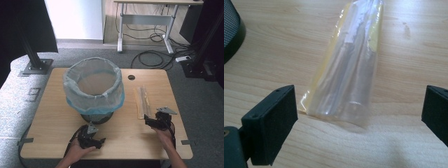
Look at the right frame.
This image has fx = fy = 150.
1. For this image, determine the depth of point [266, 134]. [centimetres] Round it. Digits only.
7
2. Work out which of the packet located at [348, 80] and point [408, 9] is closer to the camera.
packet located at [348, 80]
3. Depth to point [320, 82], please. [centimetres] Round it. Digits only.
18
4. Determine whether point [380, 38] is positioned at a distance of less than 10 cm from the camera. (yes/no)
no
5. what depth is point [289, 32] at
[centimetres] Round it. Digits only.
24
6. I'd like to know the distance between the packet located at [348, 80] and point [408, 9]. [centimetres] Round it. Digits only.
17
